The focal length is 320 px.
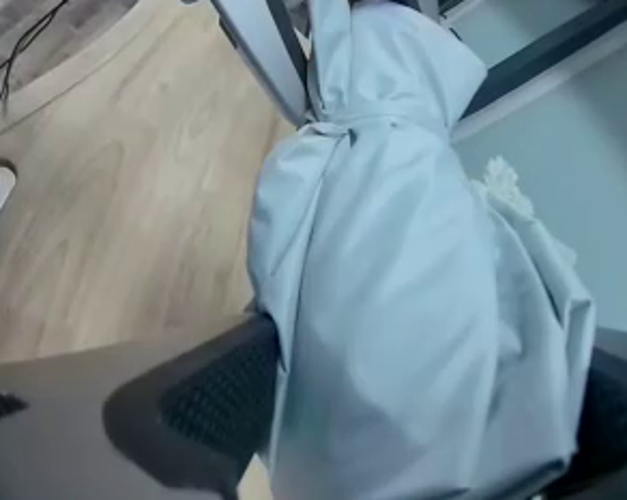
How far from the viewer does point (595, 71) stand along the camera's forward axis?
70.8cm

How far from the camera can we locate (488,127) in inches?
41.20

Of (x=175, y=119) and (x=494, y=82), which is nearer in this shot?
(x=175, y=119)

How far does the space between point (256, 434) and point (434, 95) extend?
12.6 centimetres

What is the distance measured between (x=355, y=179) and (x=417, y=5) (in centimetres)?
11.5

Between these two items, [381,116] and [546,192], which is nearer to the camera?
[381,116]

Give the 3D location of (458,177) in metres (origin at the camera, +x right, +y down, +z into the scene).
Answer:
(0.044, -0.021, 0.091)

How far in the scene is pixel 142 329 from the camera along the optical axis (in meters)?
0.34

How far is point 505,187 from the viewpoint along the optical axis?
0.46m

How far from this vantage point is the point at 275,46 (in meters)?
0.12

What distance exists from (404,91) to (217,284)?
35.5 centimetres

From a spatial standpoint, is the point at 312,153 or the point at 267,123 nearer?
the point at 312,153

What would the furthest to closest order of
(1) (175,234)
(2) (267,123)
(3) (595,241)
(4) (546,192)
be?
(4) (546,192), (3) (595,241), (2) (267,123), (1) (175,234)

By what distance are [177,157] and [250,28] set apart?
1.104 feet

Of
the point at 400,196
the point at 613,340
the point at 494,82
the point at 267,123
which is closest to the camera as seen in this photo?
the point at 613,340

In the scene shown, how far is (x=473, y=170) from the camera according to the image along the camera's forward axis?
1.06 metres

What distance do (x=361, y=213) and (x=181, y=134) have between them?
41.9 cm

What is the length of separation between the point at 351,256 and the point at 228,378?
1.63 inches

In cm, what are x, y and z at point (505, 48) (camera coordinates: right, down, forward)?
(81.5, -86.4, 104.5)

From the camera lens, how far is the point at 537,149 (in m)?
0.86

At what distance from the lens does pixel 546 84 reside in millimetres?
854

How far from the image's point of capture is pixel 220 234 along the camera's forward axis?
1.416ft

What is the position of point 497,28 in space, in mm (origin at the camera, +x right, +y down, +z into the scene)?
(832, -1024, 1104)
